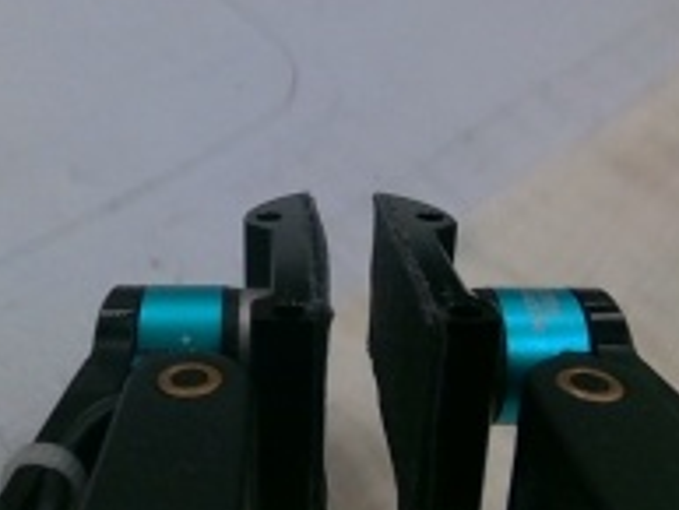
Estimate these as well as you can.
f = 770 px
Prompt: Taking pixel (33, 195) as the closer one, how much farther is pixel (483, 117) (cm)? Just the number.
Response: 5.4

Prompt: What's the distance from my viewpoint to pixel (251, 402) (cm)? Just the number.
Response: 6.8

Prompt: Of pixel (353, 33) and pixel (198, 416), which lies nearer to the camera?
Response: pixel (198, 416)

